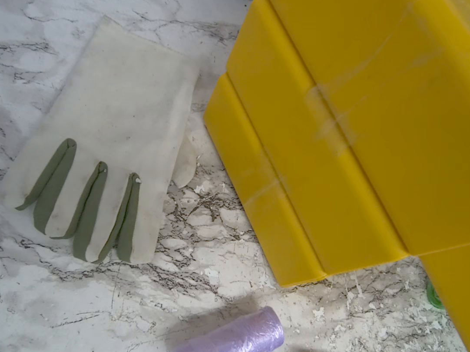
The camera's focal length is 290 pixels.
<question>How wide is the cream glove at (117, 128), so I know how far to open the claw, in cm?</question>
<answer>14.1</answer>
